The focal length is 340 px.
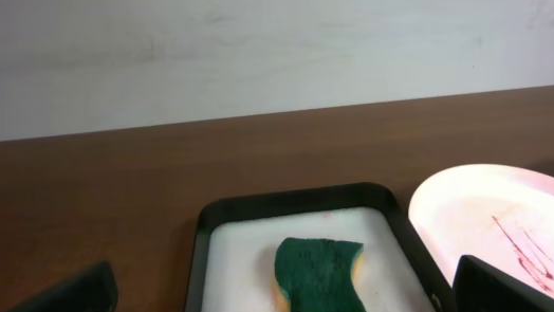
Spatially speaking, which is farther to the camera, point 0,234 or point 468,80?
point 468,80

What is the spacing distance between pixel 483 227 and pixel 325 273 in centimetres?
16.7

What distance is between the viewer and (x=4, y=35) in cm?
53.2

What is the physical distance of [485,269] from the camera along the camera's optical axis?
8.2 cm

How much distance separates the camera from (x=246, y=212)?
0.347 meters

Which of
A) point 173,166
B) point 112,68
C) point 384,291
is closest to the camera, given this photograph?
point 384,291

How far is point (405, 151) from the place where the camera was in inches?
18.56

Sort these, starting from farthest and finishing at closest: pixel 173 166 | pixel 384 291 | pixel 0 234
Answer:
1. pixel 173 166
2. pixel 0 234
3. pixel 384 291

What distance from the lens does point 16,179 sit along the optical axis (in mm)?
492

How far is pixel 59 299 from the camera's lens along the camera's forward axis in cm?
7.5

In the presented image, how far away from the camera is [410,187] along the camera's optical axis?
15.79 inches

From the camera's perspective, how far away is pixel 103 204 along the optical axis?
422 mm

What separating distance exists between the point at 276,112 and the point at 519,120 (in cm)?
39.7

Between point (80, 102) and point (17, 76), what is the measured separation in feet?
0.323

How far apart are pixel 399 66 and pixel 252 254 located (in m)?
0.442

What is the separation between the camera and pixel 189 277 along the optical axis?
0.282m

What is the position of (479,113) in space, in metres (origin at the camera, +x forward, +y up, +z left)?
(0.560, 0.071, -0.338)

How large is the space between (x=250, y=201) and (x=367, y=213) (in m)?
0.119

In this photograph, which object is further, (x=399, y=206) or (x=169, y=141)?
(x=169, y=141)

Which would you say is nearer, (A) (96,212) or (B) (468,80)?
(A) (96,212)

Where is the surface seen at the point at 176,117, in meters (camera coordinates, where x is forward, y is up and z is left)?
(0.615, 0.068, 0.179)

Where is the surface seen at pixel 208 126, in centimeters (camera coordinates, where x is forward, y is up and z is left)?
(59.5, 5.1, 11.7)

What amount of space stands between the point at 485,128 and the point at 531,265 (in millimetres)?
289
